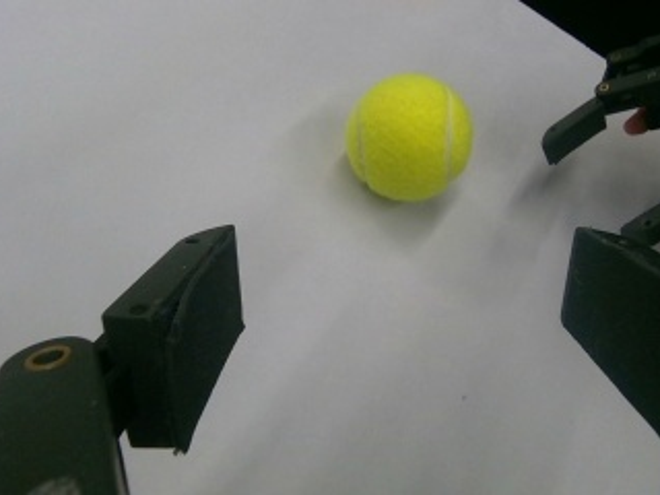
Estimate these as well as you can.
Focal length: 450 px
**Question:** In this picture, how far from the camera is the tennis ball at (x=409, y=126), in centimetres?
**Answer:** Around 20.9 centimetres.

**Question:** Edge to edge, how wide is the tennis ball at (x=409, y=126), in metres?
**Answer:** About 0.060 metres.

